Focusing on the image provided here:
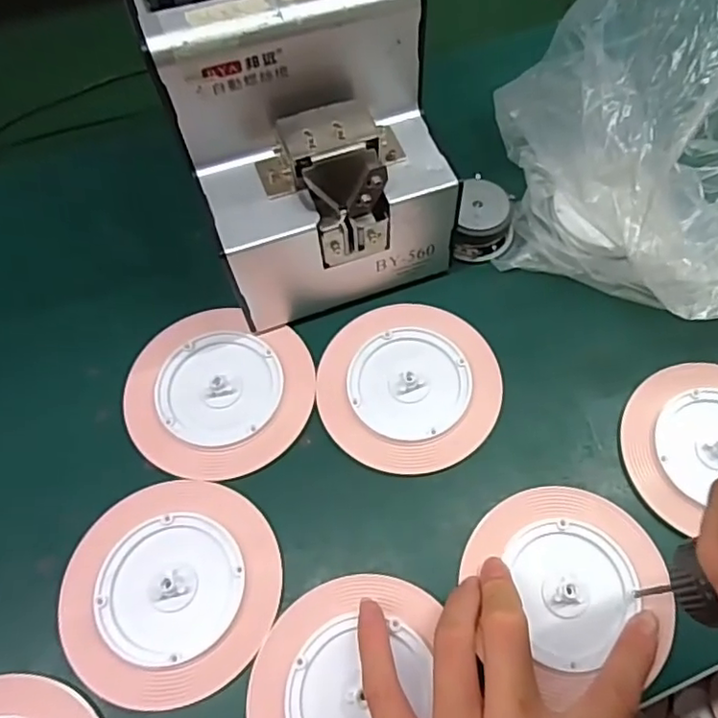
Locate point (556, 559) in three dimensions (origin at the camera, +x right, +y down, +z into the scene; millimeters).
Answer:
(98, 99, 294)

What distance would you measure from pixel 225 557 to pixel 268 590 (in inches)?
1.07

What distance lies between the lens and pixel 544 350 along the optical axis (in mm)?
349

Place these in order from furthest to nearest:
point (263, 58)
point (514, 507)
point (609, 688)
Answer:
point (514, 507)
point (263, 58)
point (609, 688)

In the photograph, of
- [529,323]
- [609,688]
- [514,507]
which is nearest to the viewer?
[609,688]

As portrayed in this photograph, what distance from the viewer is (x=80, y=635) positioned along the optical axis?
293mm

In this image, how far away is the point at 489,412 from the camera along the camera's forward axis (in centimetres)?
33.3

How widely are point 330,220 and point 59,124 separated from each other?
249mm

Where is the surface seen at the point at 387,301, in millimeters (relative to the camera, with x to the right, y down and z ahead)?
(18, -34, 368)

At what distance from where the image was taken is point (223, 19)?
267 millimetres

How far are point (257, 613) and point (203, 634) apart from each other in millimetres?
26

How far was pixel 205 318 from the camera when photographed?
0.37 m

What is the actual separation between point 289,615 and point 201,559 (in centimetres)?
5.2

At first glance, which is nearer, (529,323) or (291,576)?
(291,576)

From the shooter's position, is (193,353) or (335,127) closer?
(335,127)

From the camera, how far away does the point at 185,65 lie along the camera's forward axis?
27.1cm

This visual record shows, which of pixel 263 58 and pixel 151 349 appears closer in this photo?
pixel 263 58

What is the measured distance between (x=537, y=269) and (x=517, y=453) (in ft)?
0.39

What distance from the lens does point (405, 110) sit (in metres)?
0.33

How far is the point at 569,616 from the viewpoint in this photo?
28.3 cm

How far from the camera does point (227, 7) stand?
0.886 ft

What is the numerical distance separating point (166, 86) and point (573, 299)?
0.24 metres

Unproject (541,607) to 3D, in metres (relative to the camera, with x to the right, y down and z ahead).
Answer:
(0.088, 0.120, 0.286)
